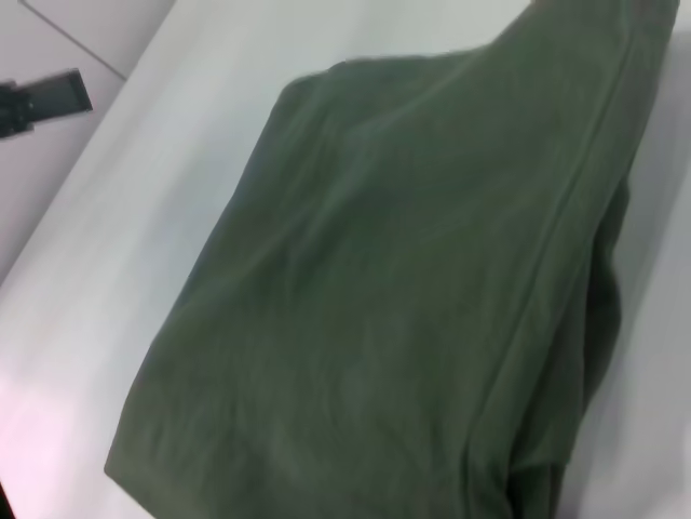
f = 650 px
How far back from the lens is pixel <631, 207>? About 0.233 m
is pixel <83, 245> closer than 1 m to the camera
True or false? True
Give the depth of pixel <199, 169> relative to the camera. About 0.517 m
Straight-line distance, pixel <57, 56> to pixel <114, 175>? About 0.233 m
